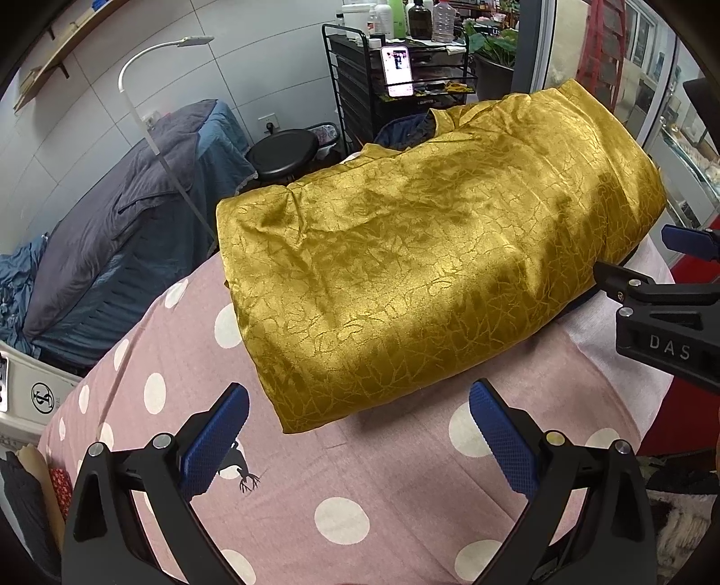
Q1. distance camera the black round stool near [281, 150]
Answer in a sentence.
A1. From where the picture was taken, the black round stool near [281, 150] is about 37.2 inches away.

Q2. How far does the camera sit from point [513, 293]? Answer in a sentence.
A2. The estimated depth of point [513, 293] from the camera is 7.2 inches.

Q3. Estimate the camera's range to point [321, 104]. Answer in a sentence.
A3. The range from the camera to point [321, 104] is 43.8 inches.

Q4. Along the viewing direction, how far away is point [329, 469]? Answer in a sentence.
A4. From where the picture was taken, point [329, 469] is about 11.4 inches away.

